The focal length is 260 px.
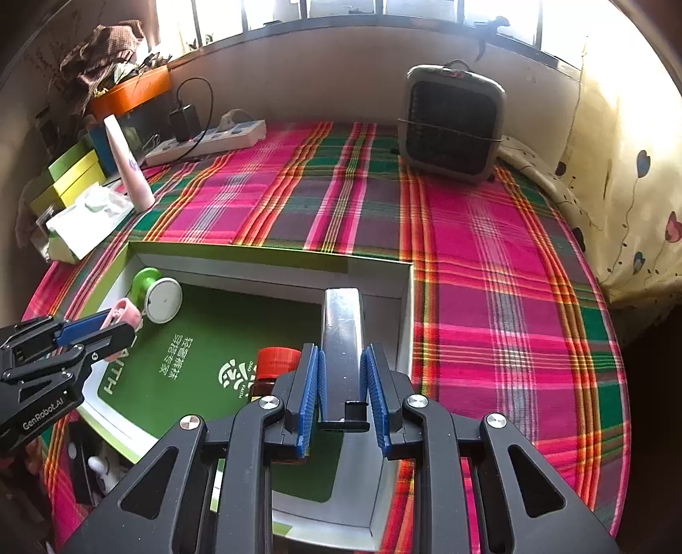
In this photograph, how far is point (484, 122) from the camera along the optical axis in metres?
0.201

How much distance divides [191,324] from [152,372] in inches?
1.84

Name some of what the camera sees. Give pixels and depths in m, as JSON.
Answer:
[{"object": "metal bar", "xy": [341, 337], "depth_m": 0.118}]

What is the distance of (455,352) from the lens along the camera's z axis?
5.80 inches

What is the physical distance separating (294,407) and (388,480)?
55mm

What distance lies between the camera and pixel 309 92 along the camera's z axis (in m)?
0.399

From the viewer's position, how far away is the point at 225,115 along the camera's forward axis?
36.2cm

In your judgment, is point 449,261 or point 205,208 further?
point 205,208

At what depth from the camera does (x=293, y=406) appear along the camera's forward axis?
0.074m

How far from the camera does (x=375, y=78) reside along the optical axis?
0.348 metres

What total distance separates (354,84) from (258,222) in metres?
0.346

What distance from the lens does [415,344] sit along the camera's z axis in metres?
0.153

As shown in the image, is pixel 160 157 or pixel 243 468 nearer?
pixel 243 468

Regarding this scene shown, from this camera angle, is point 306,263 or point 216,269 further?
point 216,269

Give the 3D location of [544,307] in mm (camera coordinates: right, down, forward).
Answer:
(163, 17, 162)

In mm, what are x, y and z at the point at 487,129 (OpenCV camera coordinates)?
(154, -162, 205)

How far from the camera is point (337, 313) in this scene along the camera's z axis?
0.421ft

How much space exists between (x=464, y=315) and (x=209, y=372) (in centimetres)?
17.1
